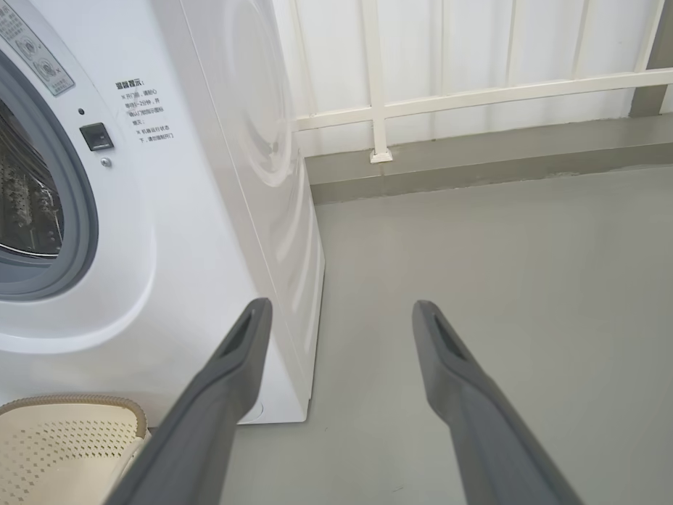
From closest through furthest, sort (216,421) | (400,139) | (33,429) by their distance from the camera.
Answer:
1. (216,421)
2. (33,429)
3. (400,139)

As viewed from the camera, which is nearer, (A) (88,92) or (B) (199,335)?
(A) (88,92)

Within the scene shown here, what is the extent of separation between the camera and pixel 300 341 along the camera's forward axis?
1.754 feet

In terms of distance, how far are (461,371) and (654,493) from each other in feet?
1.698

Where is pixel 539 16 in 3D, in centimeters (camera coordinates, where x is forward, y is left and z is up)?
(95.7, -55.3, 64.2)

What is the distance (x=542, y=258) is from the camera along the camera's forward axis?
756 mm

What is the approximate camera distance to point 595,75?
3.332 ft

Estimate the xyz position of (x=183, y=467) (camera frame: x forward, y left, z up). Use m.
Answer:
(0.058, 0.025, -0.035)

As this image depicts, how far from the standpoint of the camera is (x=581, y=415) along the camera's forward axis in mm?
481

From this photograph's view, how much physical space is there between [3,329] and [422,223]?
842mm

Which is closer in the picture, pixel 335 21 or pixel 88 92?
pixel 88 92

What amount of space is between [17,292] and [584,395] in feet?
2.436

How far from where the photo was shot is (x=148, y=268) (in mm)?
362

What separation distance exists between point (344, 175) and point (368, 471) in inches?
32.08

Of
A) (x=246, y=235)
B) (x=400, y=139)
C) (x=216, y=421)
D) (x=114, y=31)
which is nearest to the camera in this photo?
(x=216, y=421)

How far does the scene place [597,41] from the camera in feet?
3.225

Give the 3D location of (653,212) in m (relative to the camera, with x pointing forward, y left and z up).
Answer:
(0.819, -0.732, 0.091)

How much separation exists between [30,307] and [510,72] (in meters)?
1.192

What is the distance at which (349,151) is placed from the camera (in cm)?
120.6

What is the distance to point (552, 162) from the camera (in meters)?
1.020

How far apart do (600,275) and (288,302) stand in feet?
1.979

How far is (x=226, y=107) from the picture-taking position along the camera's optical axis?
33.1 centimetres

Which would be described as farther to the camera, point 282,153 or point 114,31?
point 282,153
